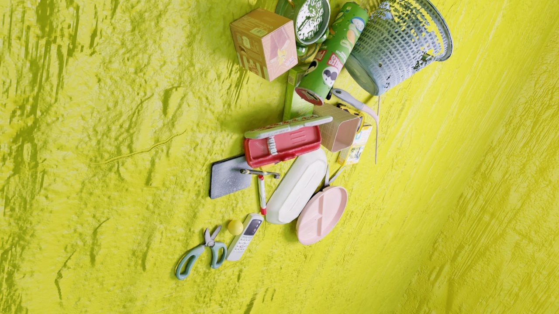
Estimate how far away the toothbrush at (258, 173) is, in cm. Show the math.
Opposite edges: (239, 170), (280, 176)
Actual size parallel to the image plane: about 10.1 cm
Size in pixels = sqrt((280 - 239)^2 + (176 - 170)^2) = 41 px
Focal length: about 400 px
Depth = focal length * actual size / size in pixels = 400 * 10.1 / 41 = 98.5 cm
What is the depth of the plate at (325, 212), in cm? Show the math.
Opposite edges: (341, 186), (302, 244)
Actual size parallel to the image plane: about 22.9 cm
Size in pixels = sqrt((341 - 302)^2 + (244 - 186)^2) = 70 px
Depth = focal length * actual size / size in pixels = 400 * 22.9 / 70 = 130.9 cm
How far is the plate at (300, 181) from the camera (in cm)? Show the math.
Opposite edges: (321, 148), (271, 223)
Actual size parallel to the image plane: about 26.3 cm
Size in pixels = sqrt((321 - 271)^2 + (223 - 148)^2) = 90 px
Depth = focal length * actual size / size in pixels = 400 * 26.3 / 90 = 116.9 cm
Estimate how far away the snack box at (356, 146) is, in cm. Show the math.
Opposite edges: (365, 123), (347, 164)
Actual size parallel to the image plane: about 14.4 cm
Size in pixels = sqrt((365 - 347)^2 + (164 - 123)^2) = 45 px
Depth = focal length * actual size / size in pixels = 400 * 14.4 / 45 = 128.0 cm
